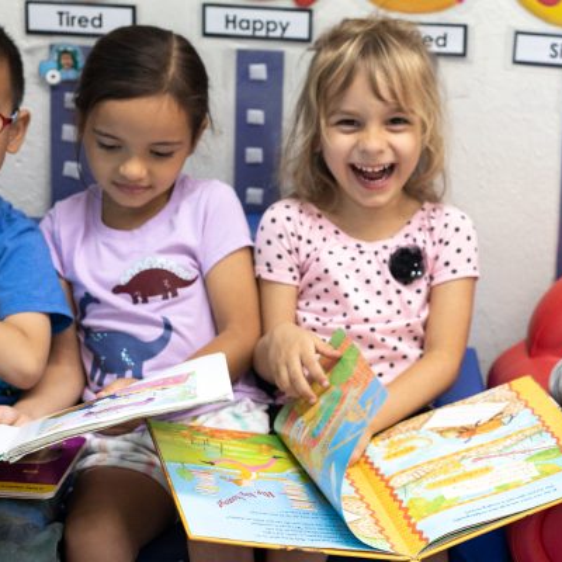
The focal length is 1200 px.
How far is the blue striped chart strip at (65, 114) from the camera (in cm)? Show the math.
Opposite edges: (68, 45), (69, 196)
Real size ≈ 29.4 cm
Apparent size = √((69 − 68)² + (196 − 45)²) = 151 px
Depth = focal length × real size / apparent size = 1200 × 29.4 / 151 = 233.6 cm
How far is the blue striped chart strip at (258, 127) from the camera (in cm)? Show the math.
Opposite edges: (257, 49), (254, 227)
Real size ≈ 34.5 cm
Apparent size = √((257 − 254)² + (227 − 49)²) = 178 px
Depth = focal length × real size / apparent size = 1200 × 34.5 / 178 = 232.6 cm
